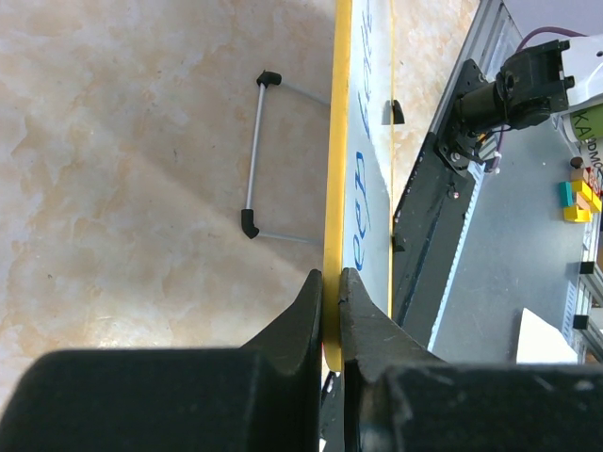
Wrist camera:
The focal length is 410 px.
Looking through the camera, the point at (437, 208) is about 522 mm away.
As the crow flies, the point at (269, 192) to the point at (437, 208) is 256 mm.
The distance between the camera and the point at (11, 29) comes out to 272 mm.
